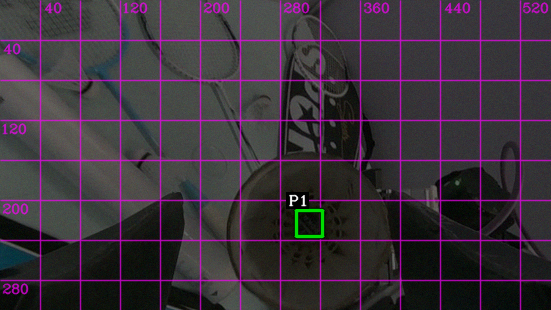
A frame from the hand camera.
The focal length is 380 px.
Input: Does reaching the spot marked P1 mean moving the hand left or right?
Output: Right.
